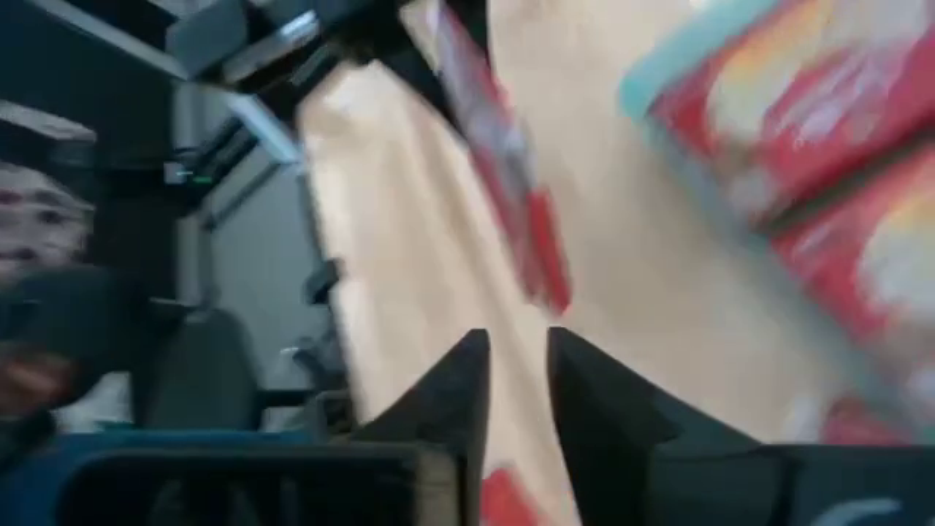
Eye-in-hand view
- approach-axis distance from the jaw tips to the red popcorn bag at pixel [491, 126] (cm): 5.9
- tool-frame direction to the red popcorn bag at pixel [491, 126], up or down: up
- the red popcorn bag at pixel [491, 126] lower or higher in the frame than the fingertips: higher
